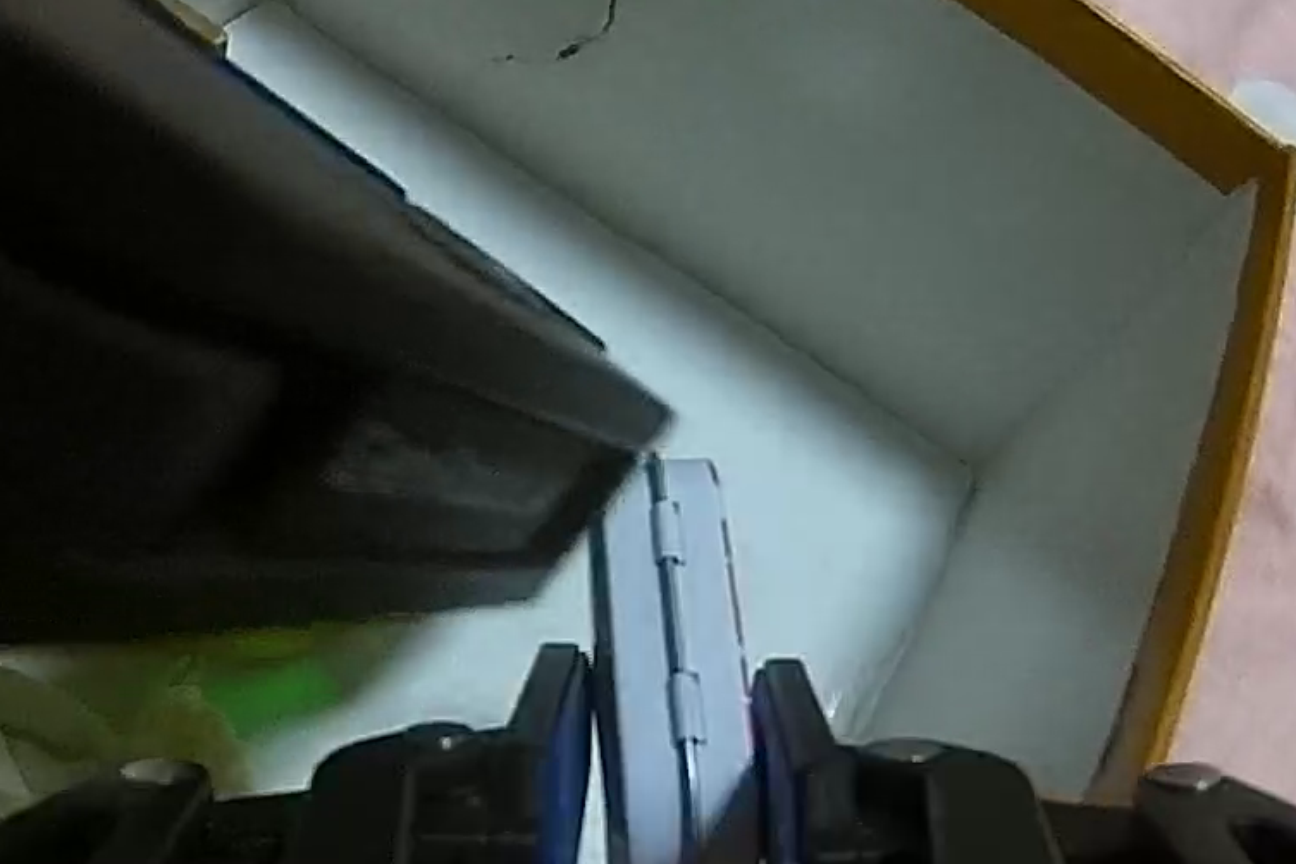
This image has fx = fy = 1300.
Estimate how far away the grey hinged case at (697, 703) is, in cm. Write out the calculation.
Physical size ≈ 1.4 cm
Opposite edges: (600, 712), (751, 699)
Size in pixels = √((751 - 600)² + (712 - 699)²) = 152 px
Depth = focal length × physical size / size in pixels = 1300 × 1.4 / 152 = 12.0 cm
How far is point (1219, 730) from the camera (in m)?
0.225
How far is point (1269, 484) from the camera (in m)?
0.268
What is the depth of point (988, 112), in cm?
23.4
